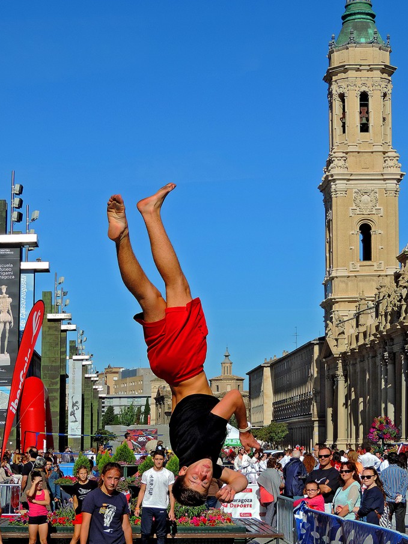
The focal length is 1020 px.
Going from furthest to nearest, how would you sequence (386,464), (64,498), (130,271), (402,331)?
(402,331) > (386,464) > (64,498) > (130,271)

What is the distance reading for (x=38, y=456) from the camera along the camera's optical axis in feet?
88.5

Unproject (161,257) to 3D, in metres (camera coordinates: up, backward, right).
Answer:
(0.11, -7.67, -0.32)

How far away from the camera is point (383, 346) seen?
74153 mm

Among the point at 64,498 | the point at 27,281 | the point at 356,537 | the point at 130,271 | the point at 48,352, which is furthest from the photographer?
the point at 48,352

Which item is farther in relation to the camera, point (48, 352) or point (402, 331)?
point (402, 331)

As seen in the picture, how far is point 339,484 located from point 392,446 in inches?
1465

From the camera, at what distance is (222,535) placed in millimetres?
17724

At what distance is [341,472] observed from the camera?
14.7 metres

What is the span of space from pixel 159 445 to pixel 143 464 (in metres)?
12.0

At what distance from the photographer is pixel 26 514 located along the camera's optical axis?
18.6 metres

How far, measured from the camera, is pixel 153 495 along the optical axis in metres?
16.5

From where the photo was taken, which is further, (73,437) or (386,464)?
(73,437)

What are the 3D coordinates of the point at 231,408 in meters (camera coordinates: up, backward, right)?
(-1.03, -7.62, 0.20)

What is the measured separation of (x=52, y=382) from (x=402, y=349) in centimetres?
2634

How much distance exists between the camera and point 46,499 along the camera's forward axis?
54.2 ft

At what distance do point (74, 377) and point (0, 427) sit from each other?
3245 cm

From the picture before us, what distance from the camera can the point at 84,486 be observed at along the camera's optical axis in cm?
1645

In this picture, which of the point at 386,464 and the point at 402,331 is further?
the point at 402,331

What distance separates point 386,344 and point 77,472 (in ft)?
192

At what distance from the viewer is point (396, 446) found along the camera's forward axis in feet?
173

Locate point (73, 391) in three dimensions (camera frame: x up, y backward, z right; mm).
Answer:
(-7267, -61498, -7941)

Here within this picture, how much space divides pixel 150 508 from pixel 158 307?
31.6 ft
